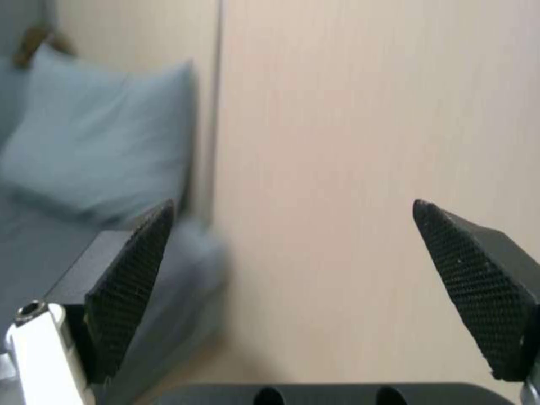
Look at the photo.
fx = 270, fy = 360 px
does the spot at pixel (179,237) exceed 100 cm in distance from the camera
no
